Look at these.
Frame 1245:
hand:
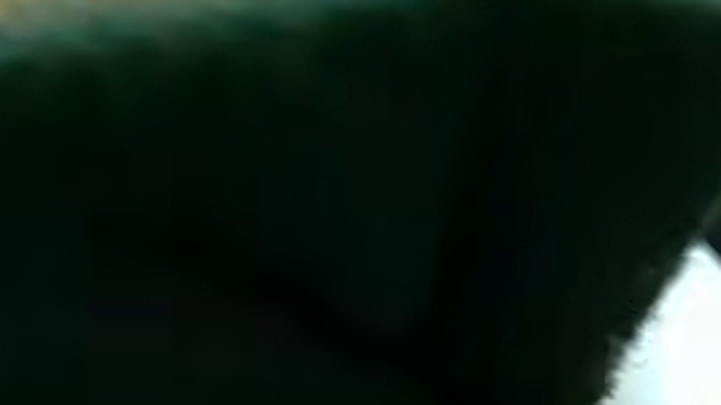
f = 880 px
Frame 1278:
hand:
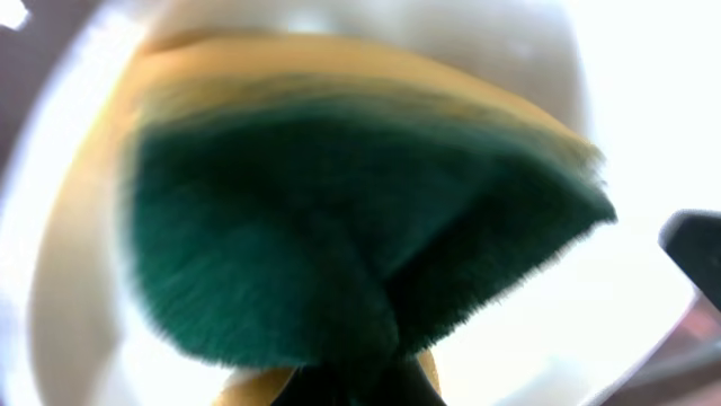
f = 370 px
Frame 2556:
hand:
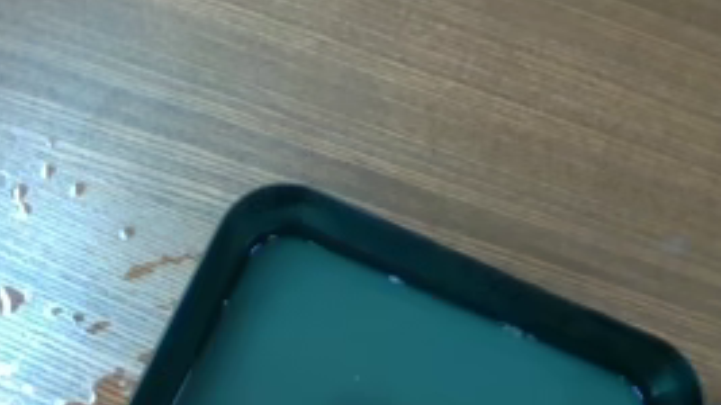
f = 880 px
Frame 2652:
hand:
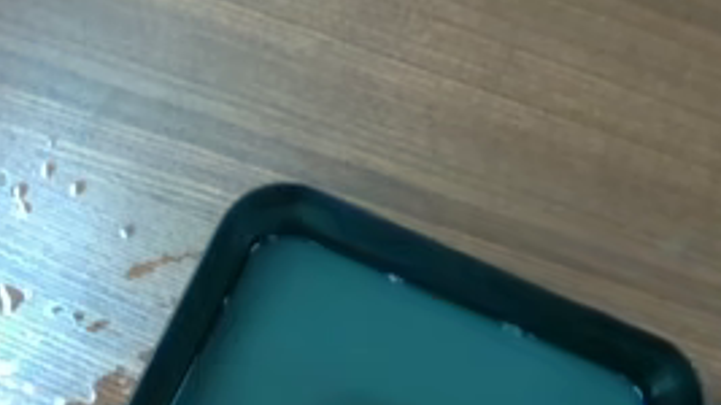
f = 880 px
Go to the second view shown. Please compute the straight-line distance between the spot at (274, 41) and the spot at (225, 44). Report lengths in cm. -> 0.9 cm
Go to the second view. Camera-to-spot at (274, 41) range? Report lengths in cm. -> 7.3 cm
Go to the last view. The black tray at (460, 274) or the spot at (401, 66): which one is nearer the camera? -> the black tray at (460, 274)
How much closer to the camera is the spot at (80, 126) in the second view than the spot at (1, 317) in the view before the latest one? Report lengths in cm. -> 27.7 cm
